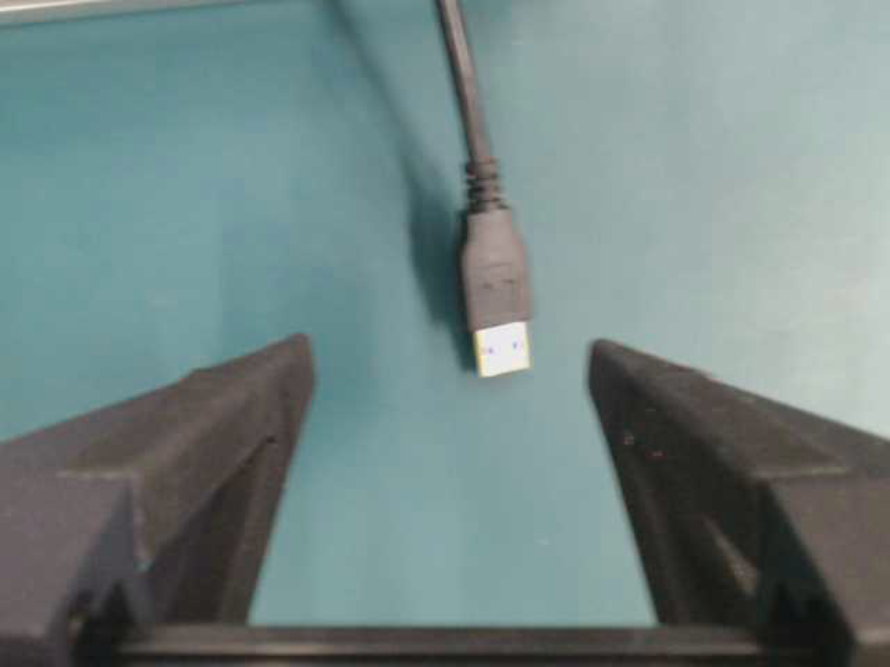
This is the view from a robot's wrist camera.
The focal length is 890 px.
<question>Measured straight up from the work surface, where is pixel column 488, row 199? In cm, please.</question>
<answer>1.9 cm</answer>
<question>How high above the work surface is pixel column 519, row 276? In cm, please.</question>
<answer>1.7 cm</answer>
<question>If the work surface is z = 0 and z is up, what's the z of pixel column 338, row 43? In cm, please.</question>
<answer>0.0 cm</answer>
